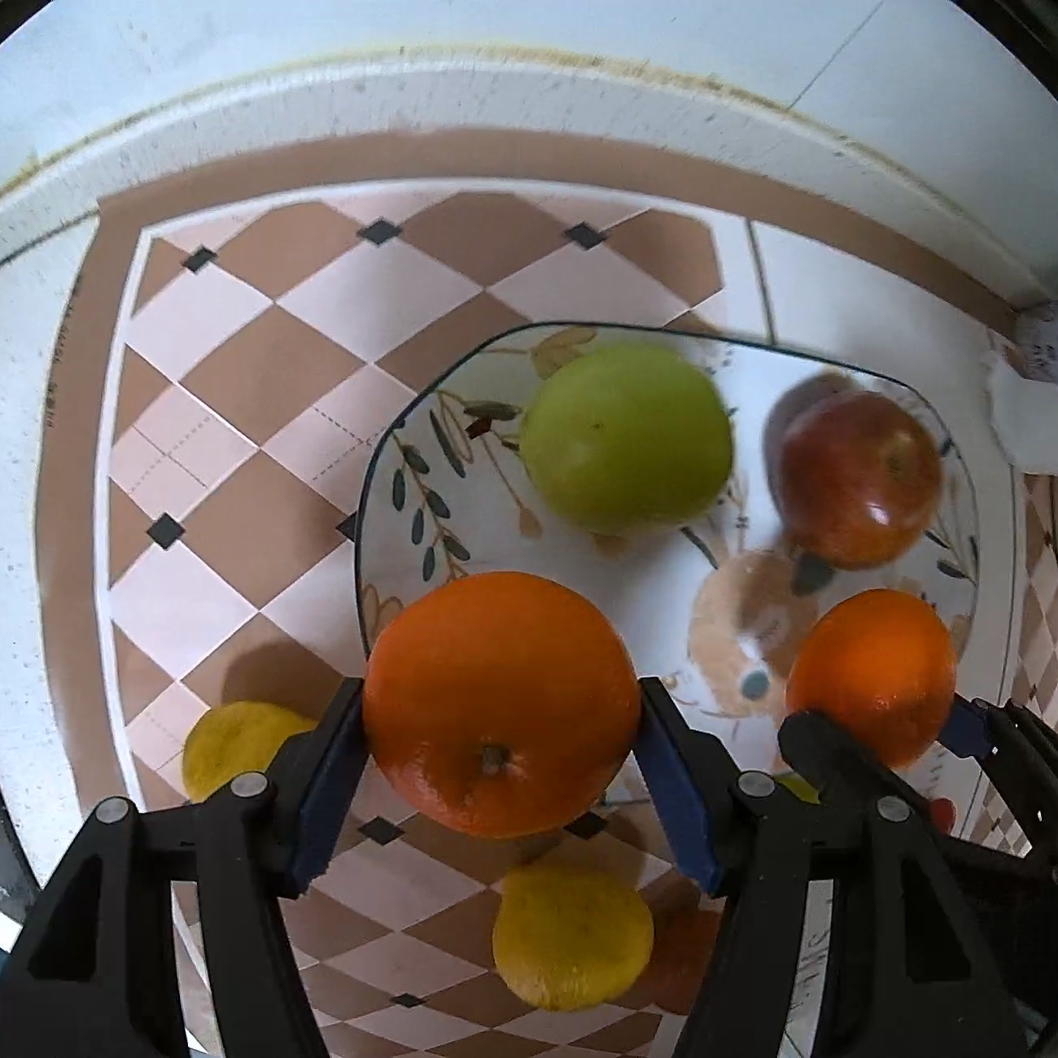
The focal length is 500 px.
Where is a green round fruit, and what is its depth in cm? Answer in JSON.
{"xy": [627, 439], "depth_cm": 11.7}
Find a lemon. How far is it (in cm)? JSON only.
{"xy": [573, 934], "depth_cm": 13.1}
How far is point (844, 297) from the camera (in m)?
0.181
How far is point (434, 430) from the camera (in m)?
0.148
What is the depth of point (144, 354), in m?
0.160
